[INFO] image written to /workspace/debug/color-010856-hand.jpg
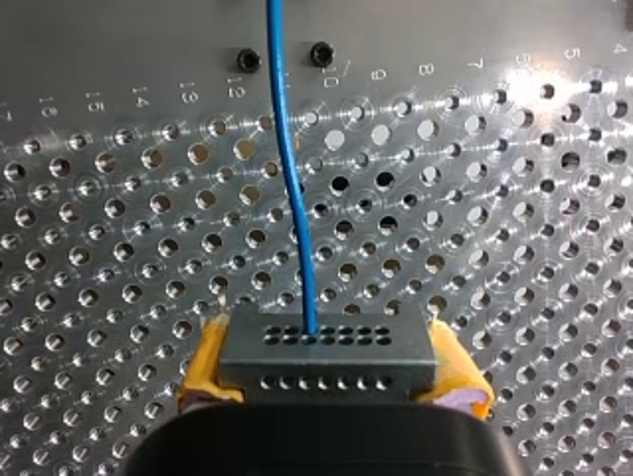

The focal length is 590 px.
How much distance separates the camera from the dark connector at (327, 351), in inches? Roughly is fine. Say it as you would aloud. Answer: Four inches
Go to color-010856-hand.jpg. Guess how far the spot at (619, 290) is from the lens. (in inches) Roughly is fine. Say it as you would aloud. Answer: Eleven inches
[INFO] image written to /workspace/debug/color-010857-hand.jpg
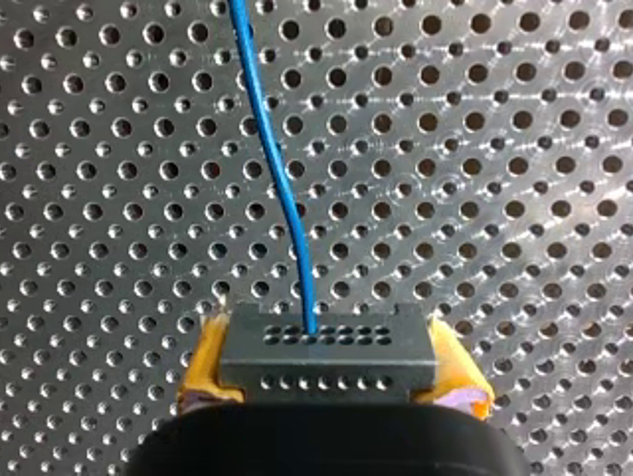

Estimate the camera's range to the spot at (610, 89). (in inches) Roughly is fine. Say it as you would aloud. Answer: Ten inches
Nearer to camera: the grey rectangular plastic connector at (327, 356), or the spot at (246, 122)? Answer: The grey rectangular plastic connector at (327, 356)
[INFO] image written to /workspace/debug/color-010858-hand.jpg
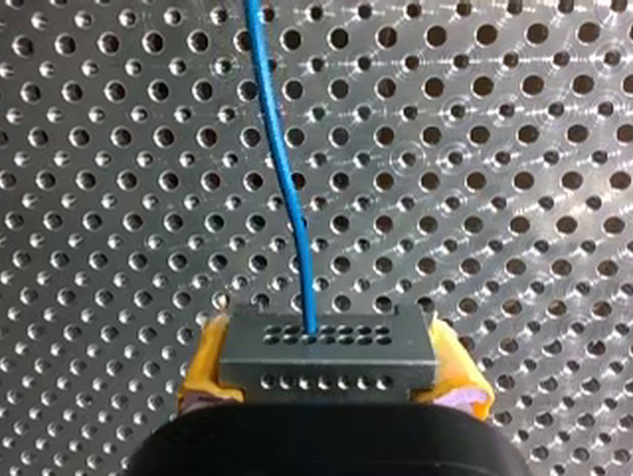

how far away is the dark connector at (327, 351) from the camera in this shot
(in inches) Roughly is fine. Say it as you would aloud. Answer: Four inches
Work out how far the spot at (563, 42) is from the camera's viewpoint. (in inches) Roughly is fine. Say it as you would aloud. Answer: Ten inches
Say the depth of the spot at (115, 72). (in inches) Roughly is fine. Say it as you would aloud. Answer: Eleven inches
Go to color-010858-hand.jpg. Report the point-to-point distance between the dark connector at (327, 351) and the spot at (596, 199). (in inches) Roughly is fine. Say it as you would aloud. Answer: Eight inches
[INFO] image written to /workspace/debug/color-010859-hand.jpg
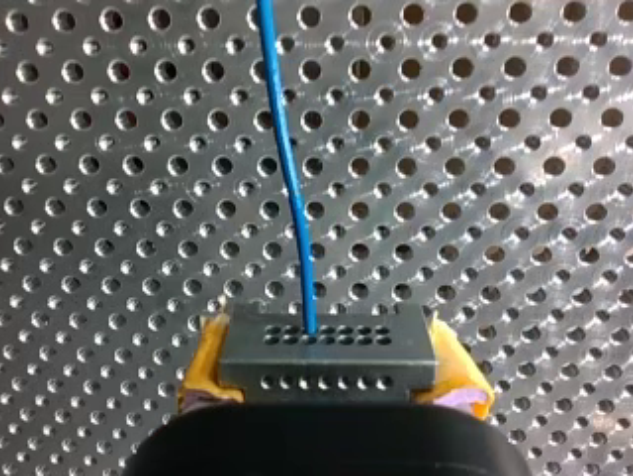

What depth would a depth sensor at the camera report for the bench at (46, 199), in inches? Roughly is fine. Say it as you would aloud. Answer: Eleven inches
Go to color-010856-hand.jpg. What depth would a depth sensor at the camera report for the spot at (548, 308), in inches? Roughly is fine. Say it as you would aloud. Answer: Eleven inches
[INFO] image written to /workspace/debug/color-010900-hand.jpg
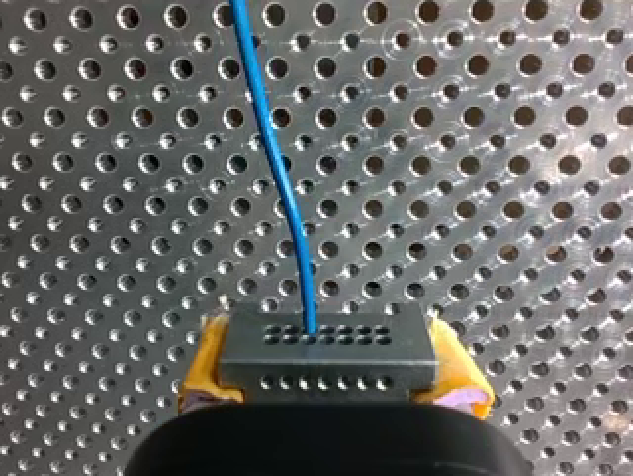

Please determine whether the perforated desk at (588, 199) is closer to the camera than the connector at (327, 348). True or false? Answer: False
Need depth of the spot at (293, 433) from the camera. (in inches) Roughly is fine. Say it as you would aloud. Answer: Three inches
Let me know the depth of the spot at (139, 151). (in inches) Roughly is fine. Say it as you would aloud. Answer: Eleven inches
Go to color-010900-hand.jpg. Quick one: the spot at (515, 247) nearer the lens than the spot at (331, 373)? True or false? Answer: False
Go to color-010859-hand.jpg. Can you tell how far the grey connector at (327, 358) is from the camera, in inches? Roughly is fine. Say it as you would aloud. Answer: Four inches
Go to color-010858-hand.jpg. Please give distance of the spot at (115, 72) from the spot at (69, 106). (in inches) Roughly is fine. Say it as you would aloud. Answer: One inch
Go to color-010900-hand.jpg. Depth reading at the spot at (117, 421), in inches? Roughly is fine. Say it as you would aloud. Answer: Thirteen inches
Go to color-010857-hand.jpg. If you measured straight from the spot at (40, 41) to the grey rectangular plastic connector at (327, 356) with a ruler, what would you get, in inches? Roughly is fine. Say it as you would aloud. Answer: Nine inches
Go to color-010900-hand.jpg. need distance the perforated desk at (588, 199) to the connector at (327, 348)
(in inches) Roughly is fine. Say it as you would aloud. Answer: Seven inches
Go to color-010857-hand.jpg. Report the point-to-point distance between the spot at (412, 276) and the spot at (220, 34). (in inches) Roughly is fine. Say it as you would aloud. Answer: Six inches
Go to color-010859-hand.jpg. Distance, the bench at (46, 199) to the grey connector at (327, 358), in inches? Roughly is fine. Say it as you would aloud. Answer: Eight inches
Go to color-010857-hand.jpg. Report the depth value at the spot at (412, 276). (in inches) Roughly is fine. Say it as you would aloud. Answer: Eleven inches
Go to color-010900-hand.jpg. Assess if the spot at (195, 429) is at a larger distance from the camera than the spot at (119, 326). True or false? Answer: False
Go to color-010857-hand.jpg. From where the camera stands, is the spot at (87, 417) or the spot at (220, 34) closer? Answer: The spot at (220, 34)
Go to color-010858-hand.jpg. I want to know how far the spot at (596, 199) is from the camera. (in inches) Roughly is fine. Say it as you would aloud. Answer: Ten inches
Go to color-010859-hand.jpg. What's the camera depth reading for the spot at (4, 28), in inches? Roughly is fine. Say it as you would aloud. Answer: Ten inches
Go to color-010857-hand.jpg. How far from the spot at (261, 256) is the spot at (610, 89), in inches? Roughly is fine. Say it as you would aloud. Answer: Seven inches
